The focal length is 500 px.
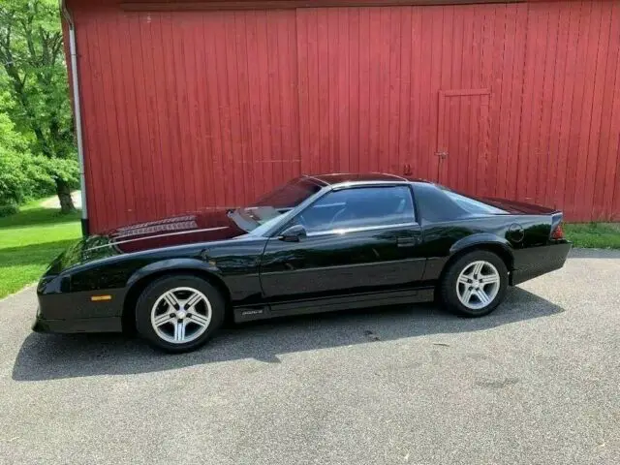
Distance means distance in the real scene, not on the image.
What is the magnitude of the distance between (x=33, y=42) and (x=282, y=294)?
2616 centimetres

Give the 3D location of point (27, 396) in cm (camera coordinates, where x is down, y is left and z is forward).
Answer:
(107, 183, 327)

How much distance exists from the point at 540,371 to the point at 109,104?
7005mm

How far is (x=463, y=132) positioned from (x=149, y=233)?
5727 millimetres

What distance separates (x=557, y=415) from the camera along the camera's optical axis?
9.64 ft

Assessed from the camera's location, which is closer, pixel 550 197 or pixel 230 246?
pixel 230 246

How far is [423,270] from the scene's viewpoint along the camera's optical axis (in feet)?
14.3

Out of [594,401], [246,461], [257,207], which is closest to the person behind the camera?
[246,461]

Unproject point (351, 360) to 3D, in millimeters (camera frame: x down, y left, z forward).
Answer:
(942, -302, 3689)

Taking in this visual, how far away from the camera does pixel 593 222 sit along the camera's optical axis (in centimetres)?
855

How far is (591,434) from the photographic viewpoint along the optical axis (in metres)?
2.75

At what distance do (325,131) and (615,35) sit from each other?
15.9ft

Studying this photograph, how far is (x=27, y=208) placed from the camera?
1324 inches

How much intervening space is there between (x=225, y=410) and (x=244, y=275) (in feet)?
3.74

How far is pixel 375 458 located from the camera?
8.46 ft

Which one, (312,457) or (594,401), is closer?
(312,457)

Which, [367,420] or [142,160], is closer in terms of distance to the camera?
[367,420]

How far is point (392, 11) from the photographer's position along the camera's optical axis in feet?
25.4

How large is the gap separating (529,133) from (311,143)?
3.59 m

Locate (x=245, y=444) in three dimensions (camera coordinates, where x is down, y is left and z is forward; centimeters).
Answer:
(115, 35, 273)

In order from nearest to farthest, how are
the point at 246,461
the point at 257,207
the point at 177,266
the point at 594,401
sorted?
the point at 246,461, the point at 594,401, the point at 177,266, the point at 257,207

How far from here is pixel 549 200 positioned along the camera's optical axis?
8469 mm

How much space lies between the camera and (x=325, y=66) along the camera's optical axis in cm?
787
